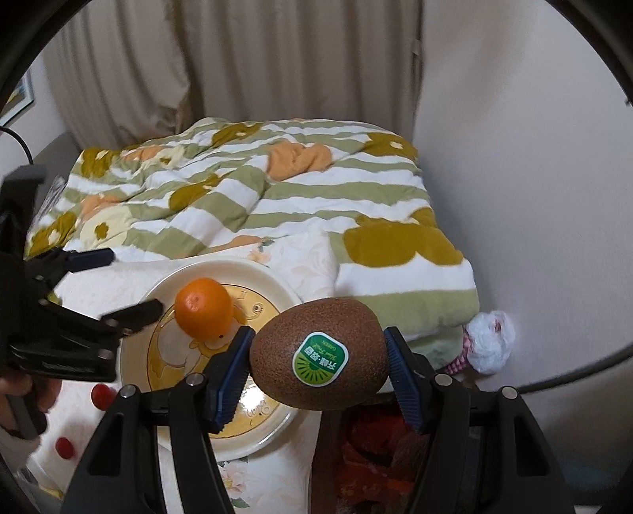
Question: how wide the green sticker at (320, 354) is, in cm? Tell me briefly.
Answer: Side to side, the width of the green sticker at (320, 354) is about 1.8 cm.

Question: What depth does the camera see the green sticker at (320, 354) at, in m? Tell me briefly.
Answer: The green sticker at (320, 354) is at a depth of 0.085 m.

